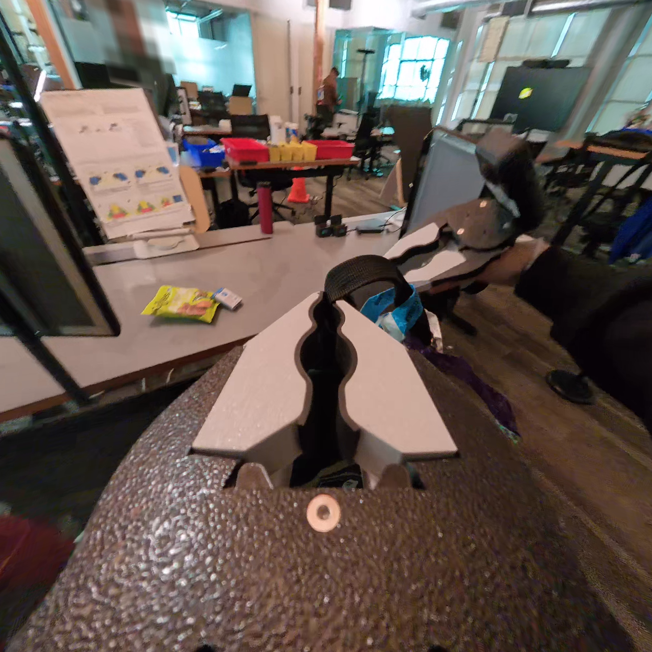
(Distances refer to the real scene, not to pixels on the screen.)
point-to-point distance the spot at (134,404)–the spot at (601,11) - 8975 millimetres
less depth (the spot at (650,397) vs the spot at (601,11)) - the spot at (650,397)
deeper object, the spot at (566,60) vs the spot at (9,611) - the spot at (566,60)
